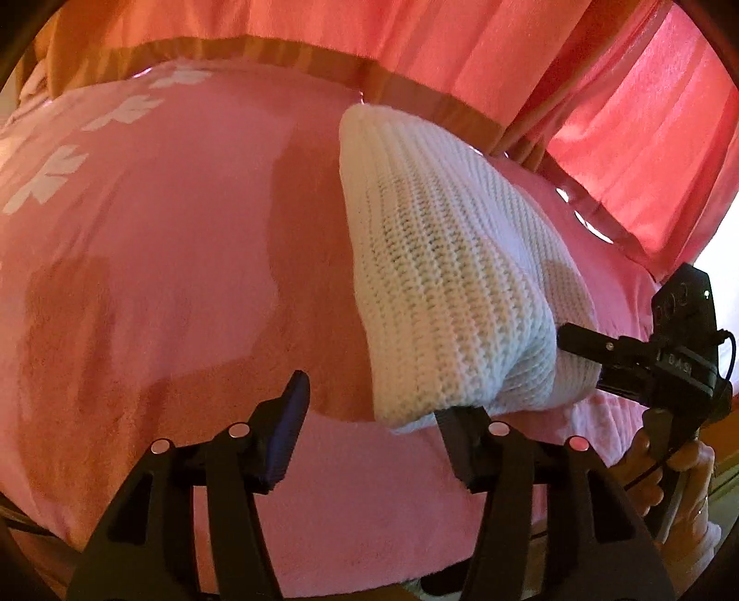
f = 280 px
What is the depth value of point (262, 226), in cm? 18.7 centimetres
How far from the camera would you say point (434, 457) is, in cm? 14.7 centimetres
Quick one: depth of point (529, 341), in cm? 10.2 centimetres
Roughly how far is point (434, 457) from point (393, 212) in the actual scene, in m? 0.136 metres
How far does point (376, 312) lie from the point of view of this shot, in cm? 11.8 centimetres
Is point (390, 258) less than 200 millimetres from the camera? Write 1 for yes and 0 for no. 1
